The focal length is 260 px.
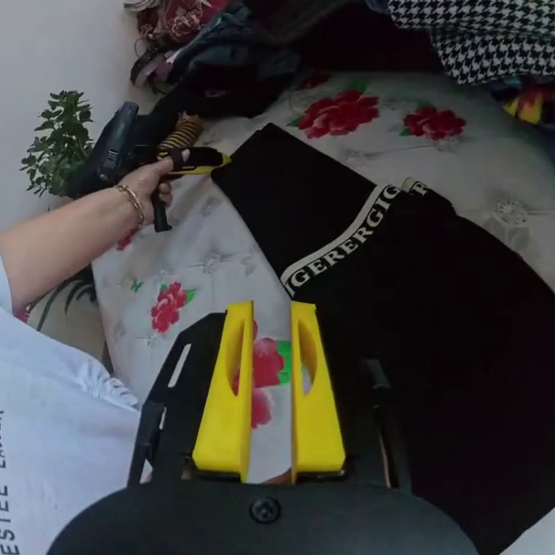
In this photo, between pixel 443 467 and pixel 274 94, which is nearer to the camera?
pixel 443 467

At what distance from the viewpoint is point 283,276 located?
307mm

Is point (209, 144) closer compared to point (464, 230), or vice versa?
point (464, 230)

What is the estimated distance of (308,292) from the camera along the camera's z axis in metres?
0.279

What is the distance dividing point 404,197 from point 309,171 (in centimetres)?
15.1

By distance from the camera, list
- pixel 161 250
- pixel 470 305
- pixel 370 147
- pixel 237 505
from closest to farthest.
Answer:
pixel 237 505 → pixel 470 305 → pixel 370 147 → pixel 161 250

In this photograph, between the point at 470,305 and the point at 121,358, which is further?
the point at 121,358

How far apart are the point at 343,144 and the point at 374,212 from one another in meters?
0.154

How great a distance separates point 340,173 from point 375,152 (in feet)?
0.197

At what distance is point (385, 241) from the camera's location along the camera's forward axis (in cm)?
26.1

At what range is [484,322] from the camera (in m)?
0.178

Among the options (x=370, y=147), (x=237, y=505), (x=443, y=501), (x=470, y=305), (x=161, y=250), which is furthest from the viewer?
(x=161, y=250)

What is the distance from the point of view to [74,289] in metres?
1.200

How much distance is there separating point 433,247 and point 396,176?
0.114 meters

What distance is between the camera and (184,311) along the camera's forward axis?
373 millimetres

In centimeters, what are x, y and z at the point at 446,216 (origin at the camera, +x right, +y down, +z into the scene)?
(17.6, -6.7, 23.6)

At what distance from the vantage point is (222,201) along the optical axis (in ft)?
1.487

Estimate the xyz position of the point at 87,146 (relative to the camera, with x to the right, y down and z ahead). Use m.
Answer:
(-0.755, -0.566, 0.810)

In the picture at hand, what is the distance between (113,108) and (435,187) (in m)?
1.533

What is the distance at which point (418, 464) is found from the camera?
154 mm

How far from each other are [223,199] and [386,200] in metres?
0.288

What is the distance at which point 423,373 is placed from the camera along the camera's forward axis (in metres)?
0.187

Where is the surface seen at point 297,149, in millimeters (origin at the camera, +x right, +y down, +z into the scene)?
(36, -215, 411)
